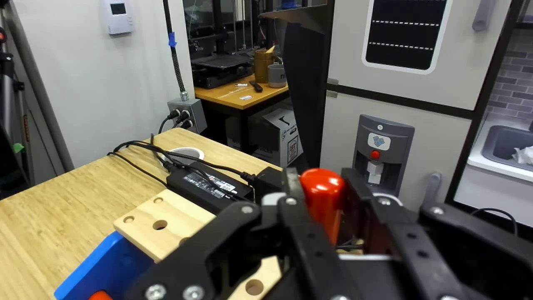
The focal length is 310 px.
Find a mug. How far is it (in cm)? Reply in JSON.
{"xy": [276, 70], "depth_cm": 131.6}
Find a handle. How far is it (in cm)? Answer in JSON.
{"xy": [481, 20], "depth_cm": 44.0}
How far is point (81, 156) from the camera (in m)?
1.018
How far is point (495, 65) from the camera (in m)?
0.460
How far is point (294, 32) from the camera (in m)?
1.006
